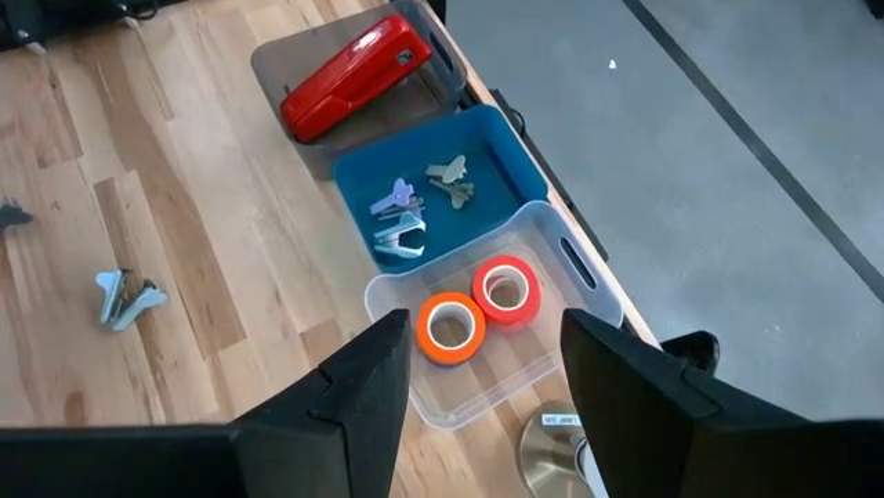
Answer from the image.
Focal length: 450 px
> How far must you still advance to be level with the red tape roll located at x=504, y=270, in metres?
0.293 metres
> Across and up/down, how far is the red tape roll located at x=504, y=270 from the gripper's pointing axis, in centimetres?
4.0 centimetres to the right and 11.2 centimetres down
